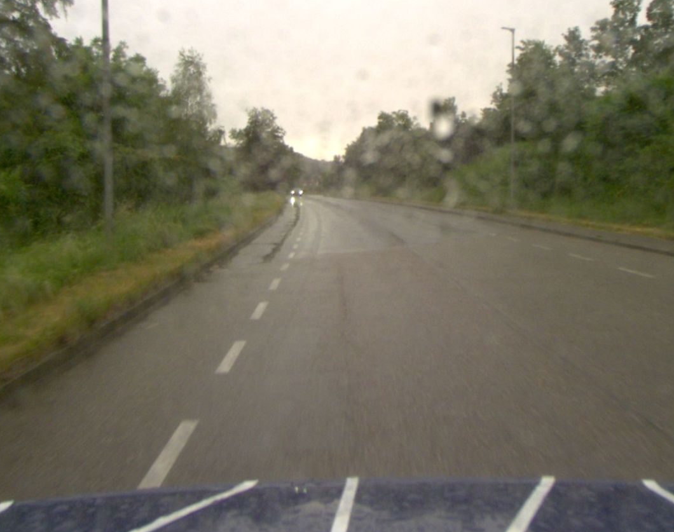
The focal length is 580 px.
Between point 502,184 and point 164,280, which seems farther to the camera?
point 502,184

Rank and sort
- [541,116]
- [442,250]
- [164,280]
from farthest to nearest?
1. [541,116]
2. [442,250]
3. [164,280]

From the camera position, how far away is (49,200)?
15.3 meters

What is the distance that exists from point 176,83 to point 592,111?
2433 centimetres

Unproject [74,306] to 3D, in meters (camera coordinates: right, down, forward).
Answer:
(-3.31, 0.47, 7.55)

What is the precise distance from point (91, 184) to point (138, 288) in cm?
1068

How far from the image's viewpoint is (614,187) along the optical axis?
20.1m

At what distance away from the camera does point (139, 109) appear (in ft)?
133

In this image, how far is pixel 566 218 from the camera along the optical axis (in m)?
19.6

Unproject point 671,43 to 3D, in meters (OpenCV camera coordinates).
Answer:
(17.45, -11.56, 28.37)

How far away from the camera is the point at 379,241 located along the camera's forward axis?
1641 centimetres

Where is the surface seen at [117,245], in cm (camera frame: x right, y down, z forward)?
(-364, -39, 976)

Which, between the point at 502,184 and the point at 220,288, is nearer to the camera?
the point at 220,288

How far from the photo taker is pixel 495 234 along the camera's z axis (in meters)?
17.3

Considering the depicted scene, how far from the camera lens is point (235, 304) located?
8.55 metres

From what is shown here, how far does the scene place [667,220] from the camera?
1535cm

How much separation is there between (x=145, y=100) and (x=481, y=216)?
91.4ft

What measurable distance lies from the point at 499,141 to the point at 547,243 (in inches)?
1494

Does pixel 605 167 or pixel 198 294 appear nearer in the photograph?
pixel 198 294

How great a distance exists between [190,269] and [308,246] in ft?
21.8

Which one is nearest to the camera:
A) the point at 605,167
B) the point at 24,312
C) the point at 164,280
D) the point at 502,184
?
the point at 24,312

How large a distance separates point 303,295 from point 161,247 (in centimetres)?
413

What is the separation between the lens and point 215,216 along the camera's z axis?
52.5ft
